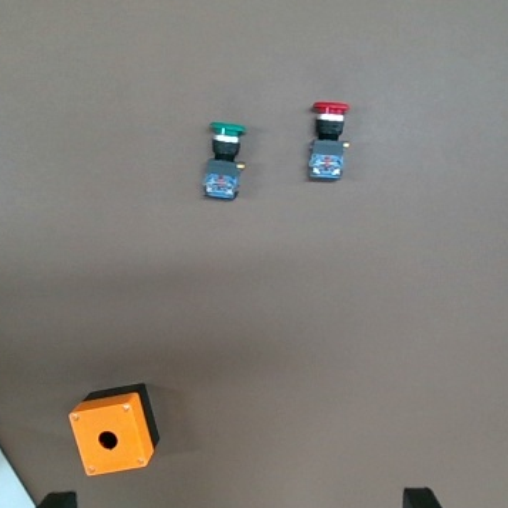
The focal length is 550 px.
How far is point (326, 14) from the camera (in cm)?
57.2
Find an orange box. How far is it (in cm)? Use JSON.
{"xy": [114, 430], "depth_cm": 60.7}
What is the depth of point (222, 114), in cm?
59.6
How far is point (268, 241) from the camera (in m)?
0.623
